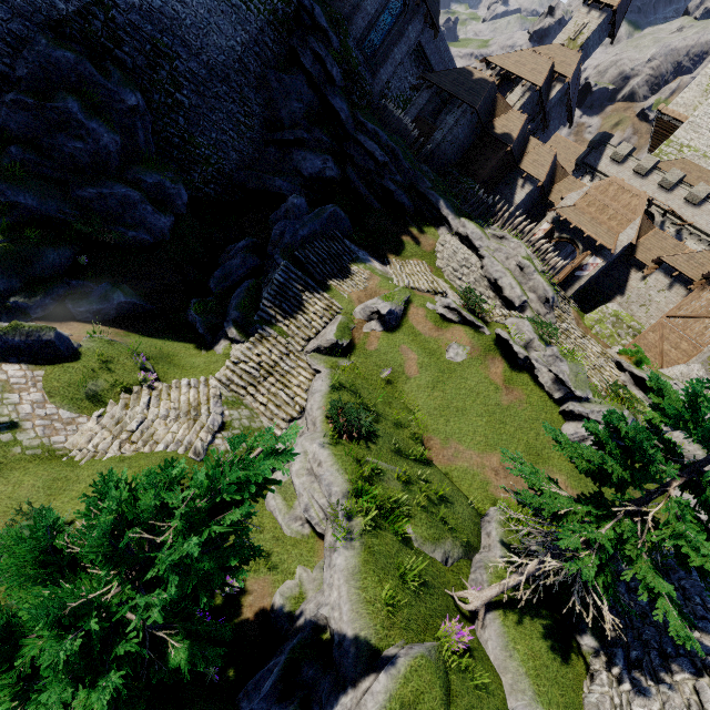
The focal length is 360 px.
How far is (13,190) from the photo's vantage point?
48.6ft

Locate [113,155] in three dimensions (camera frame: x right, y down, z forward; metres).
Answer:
(-11.63, -9.60, 17.11)

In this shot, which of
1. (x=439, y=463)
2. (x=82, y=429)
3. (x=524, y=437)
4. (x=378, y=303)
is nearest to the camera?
(x=82, y=429)

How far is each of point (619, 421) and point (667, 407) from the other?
107 cm

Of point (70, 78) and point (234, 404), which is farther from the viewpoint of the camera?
point (70, 78)

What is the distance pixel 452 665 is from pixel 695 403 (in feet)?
22.7

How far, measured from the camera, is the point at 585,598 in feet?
33.0

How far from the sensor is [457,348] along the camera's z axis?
18.8m

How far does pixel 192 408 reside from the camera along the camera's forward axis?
12836 mm

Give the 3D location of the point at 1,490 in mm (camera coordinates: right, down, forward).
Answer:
(-9082, 3493, 9125)

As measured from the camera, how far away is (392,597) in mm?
7793

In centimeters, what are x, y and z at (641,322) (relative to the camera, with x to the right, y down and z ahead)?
(2177, -248, 2695)

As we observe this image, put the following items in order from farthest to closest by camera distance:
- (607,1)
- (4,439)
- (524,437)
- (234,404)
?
(607,1) > (524,437) > (234,404) > (4,439)

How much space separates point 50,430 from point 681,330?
3347 centimetres

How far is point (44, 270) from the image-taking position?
1559 centimetres

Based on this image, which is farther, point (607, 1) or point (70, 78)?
point (607, 1)

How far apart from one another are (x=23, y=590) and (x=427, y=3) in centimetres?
3375

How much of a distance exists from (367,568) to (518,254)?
23.4m

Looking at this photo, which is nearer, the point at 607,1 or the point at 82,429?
the point at 82,429

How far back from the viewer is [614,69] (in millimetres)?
76562

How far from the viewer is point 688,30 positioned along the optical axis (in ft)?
261

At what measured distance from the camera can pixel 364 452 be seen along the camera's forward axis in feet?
39.0

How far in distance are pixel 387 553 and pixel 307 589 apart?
7.27 ft
